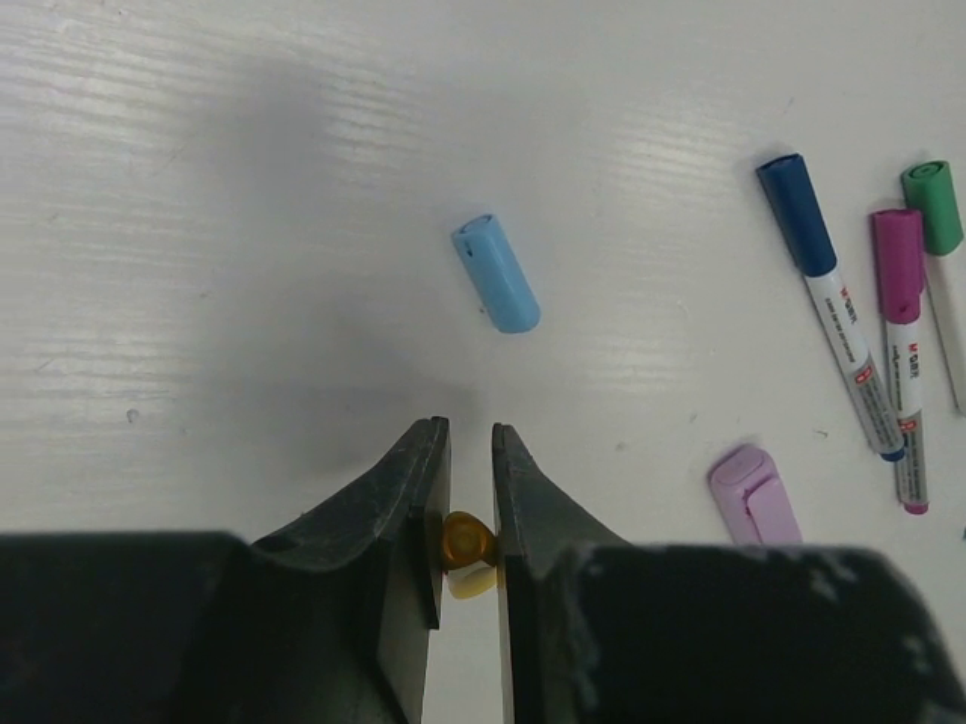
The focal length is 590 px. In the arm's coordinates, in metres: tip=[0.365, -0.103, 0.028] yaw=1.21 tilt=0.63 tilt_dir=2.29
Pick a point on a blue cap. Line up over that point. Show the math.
Blue cap: at (787, 181)
Going straight down, the gripper lands at: (451, 402)
Gap right in the image ≈ 0.098 m
Gap up in the image ≈ 0.060 m
Image right, in the arm's axes = (cos(yaw), sin(yaw)) = (cos(1.21), sin(1.21)) = (0.353, 0.936)
Image up, in the arm's axes = (-sin(yaw), cos(yaw)) = (-0.936, 0.353)
Move = gap right · image right + gap up · image up = 0.098 · (0.353, 0.936) + 0.060 · (-0.936, 0.353) = (-0.022, 0.113) m
Target = tip + move = (0.365, -0.103) + (-0.022, 0.113) = (0.343, 0.010) m
Length of the move = √((-0.022)² + 0.113²) = 0.115 m
Lined up to begin with (within 0.02 m)? 0.115 ≥ 0.02, so no
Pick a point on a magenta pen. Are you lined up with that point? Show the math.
Magenta pen: at (900, 257)
Going straight down, the gripper lands at: (451, 402)
Gap right in the image ≈ 0.153 m
Gap up in the image ≈ 0.035 m
Image right, in the arm's axes = (cos(yaw), sin(yaw)) = (cos(1.21), sin(1.21)) = (0.353, 0.936)
Image up, in the arm's axes = (-sin(yaw), cos(yaw)) = (-0.936, 0.353)
Move = gap right · image right + gap up · image up = 0.153 · (0.353, 0.936) + 0.035 · (-0.936, 0.353) = (0.021, 0.156) m
Target = tip + move = (0.365, -0.103) + (0.021, 0.156) = (0.386, 0.053) m
Length of the move = √(0.021² + 0.156²) = 0.157 m
Lined up (within 0.02 m)? 0.157 ≥ 0.02, so no
